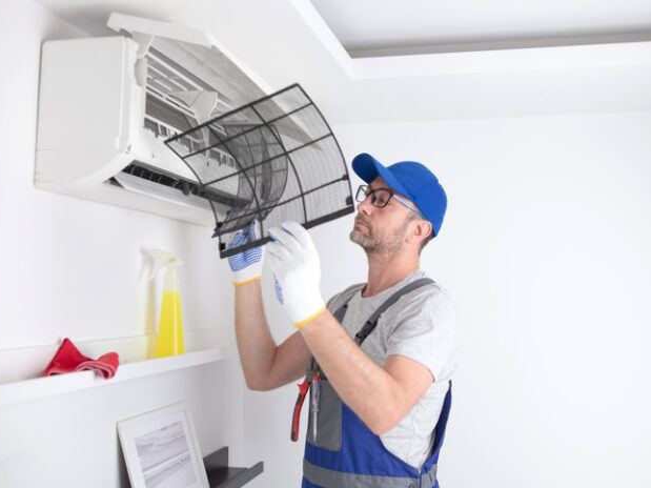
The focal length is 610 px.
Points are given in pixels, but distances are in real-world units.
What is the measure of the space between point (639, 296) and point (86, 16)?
7.51 ft

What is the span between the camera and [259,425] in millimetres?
2748

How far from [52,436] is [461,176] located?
1.91m

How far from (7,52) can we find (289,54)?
863 millimetres

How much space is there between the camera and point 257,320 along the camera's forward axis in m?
1.97

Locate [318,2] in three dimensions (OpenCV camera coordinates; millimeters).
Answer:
(-25, -817, 2061)

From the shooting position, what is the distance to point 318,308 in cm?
141

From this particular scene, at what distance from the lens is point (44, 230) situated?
1.56 meters

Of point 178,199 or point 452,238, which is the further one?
point 452,238

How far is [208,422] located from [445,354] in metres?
1.27

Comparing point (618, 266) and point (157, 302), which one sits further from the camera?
point (618, 266)

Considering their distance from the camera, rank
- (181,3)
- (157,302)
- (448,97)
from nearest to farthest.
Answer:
(181,3)
(157,302)
(448,97)

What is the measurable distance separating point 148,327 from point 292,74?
3.33ft

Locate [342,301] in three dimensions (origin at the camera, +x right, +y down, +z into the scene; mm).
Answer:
(55, 188, 1996)

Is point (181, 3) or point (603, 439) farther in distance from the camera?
point (603, 439)

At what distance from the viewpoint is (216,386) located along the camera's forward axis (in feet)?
8.18

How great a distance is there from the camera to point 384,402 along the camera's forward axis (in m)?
1.37

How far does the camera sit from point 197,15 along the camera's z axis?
1.70 meters

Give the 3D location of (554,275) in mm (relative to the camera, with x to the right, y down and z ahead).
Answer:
(977, 132, 2581)

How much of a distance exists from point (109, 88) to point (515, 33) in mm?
1566

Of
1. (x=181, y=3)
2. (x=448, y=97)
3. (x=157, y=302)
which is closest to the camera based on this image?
(x=181, y=3)

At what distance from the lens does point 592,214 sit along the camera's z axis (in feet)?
8.50

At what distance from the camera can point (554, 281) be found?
2.58 metres
